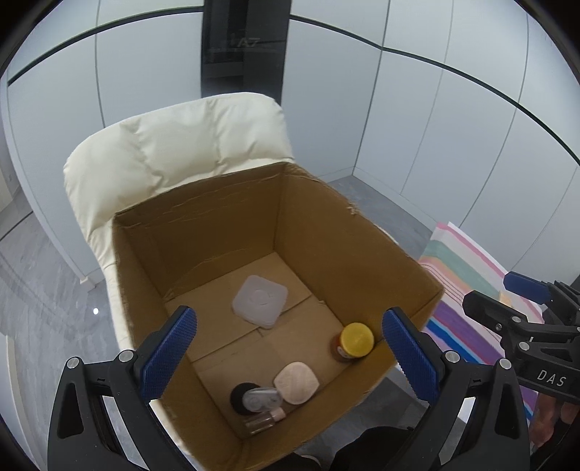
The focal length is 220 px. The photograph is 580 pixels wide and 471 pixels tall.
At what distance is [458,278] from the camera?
435 mm

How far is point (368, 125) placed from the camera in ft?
4.36

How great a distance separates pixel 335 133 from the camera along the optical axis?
1232 millimetres

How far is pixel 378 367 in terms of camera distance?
0.17m

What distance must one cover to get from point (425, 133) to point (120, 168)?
4.745 feet

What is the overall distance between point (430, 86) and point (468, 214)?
79.3 centimetres

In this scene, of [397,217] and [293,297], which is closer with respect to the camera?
[293,297]

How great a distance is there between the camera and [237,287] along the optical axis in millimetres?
417

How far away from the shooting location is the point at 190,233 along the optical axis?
1.064 feet

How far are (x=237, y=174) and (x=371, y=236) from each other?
0.20 metres

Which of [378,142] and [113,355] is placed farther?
[378,142]

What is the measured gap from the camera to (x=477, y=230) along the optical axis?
0.99 meters

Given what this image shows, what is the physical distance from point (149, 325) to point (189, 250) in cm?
17.2

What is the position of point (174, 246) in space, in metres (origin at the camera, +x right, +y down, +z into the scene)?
(-0.179, 0.003, 0.319)

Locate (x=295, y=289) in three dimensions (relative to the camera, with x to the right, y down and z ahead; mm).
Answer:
(15, 87, 429)

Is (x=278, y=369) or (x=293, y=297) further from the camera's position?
(x=293, y=297)

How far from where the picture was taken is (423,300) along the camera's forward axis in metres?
0.22

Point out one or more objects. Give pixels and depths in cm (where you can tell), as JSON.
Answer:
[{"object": "pink cap", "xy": [278, 414], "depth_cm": 25.3}, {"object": "beige rounded-square compact", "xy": [296, 382], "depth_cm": 29.4}, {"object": "cardboard box", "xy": [348, 231], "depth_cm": 29.6}, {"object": "yellow lid", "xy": [354, 341], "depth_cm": 30.5}, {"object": "cream armchair", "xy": [173, 151], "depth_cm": 38.0}, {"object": "clear-topped grey case", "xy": [261, 399]}]
